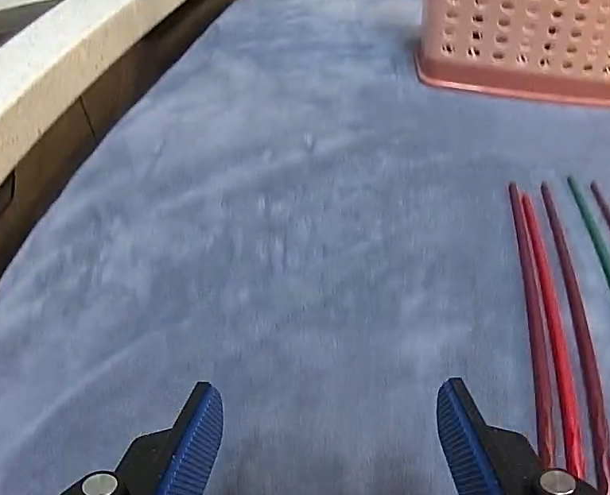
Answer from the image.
From where the picture was taken, the spot at pixel [445, 48] is about 34 centimetres away.
The distance separating the spot at pixel [241, 21] and the spot at pixel [414, 45] is roughly 18 centimetres.
Comparing the spot at pixel [414, 45] with the spot at pixel [529, 375], the nearer to the camera is the spot at pixel [529, 375].
Measured from the camera, the spot at pixel [285, 435] is 19 centimetres away.
From the lens, the spot at pixel [247, 55] is about 40 centimetres away.
The depth gap between the spot at pixel [308, 116] and the farther spot at pixel [241, 21] is 12 centimetres.
The segment joining the spot at pixel [445, 48] and the spot at pixel [308, 116] has a length of 12 centimetres.
The straight-line distance between the spot at pixel [529, 375] and the spot at pixel [285, 435] is 11 centimetres.
